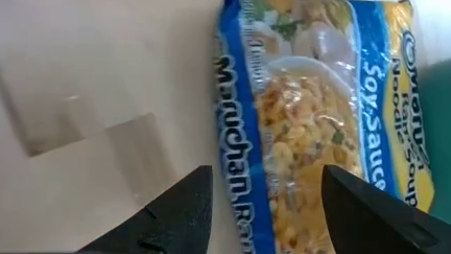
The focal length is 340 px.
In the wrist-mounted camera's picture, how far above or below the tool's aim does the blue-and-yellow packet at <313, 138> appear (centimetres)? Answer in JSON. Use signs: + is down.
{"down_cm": -0.7}
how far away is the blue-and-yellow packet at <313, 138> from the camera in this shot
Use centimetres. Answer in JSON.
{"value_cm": 12.7}
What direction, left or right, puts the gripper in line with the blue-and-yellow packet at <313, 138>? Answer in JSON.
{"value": "right"}
